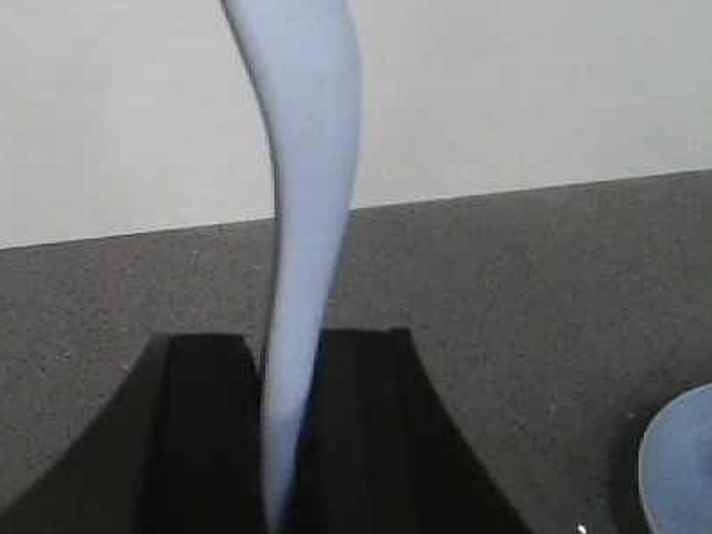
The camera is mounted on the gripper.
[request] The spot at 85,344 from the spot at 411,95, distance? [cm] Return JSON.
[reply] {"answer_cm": 32.0}
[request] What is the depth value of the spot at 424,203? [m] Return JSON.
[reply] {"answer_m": 0.775}
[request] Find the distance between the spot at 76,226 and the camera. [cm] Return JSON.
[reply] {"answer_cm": 68.1}
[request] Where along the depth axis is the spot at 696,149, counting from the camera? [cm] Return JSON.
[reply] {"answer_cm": 84.5}
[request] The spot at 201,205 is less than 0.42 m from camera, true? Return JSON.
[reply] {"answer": false}
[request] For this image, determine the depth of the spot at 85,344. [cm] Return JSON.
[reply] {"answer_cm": 59.2}
